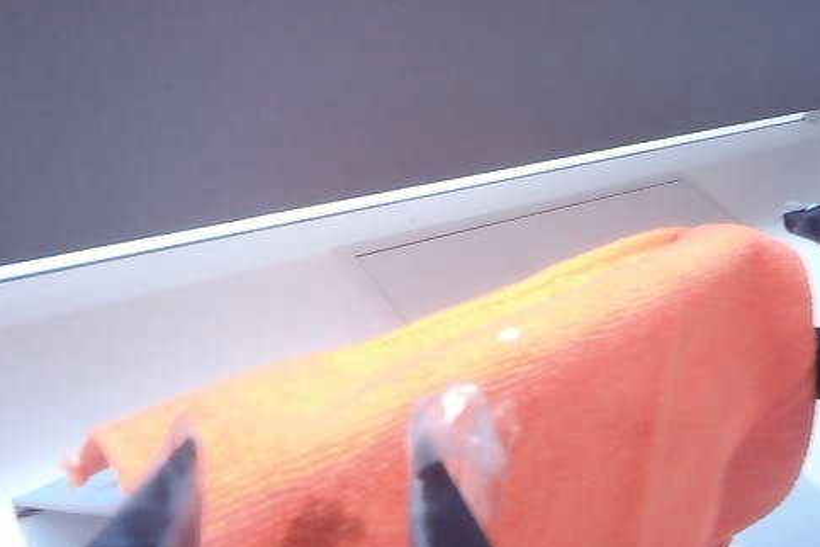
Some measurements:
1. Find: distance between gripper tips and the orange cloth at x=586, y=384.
12.5 cm.
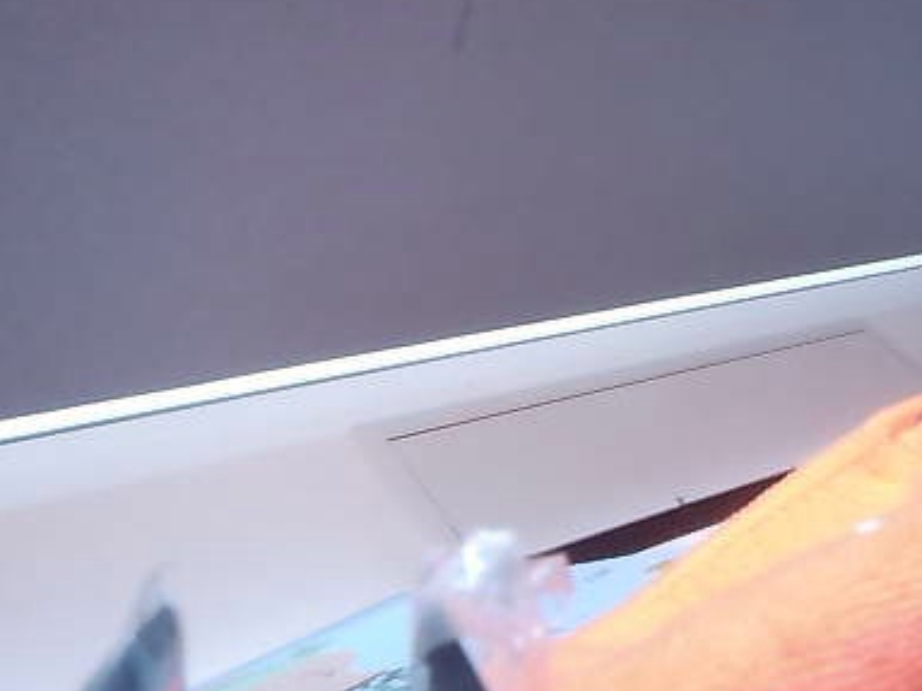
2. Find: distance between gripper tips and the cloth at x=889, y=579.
10.5 cm.
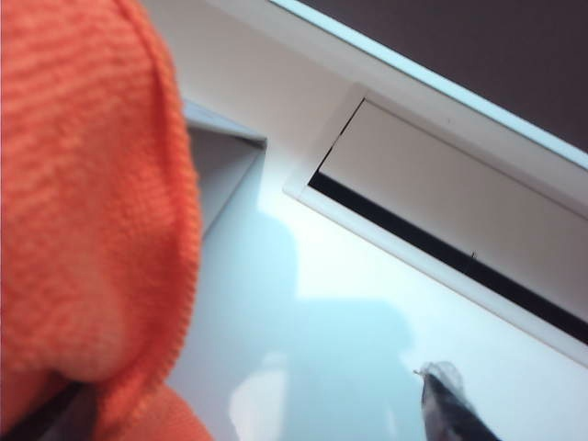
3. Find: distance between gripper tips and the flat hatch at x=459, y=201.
24.7 cm.
